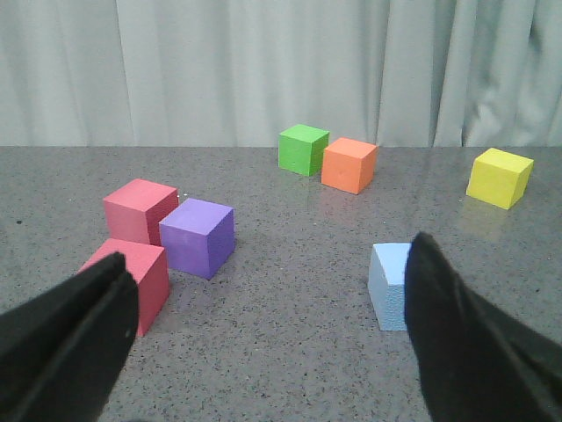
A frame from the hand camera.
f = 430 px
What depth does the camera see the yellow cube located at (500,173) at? ~60.6 centimeters
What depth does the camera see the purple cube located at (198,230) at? ~45.3 centimeters
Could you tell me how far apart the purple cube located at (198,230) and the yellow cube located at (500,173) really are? ~42.8 centimeters
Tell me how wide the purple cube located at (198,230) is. ~9.0 centimeters
